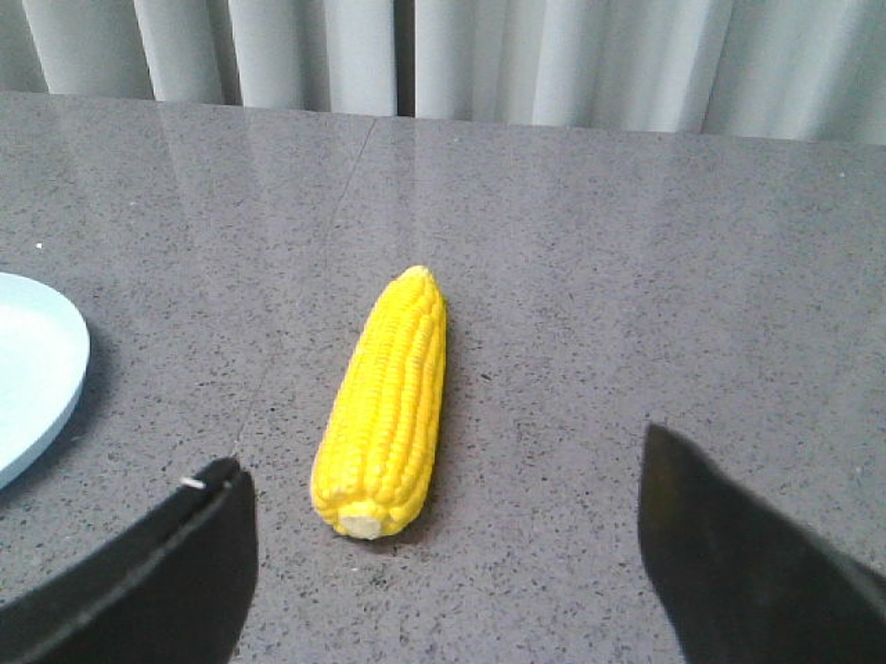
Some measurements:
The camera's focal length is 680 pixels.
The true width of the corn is 0.048m.
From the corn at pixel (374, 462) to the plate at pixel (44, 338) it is 0.228m.
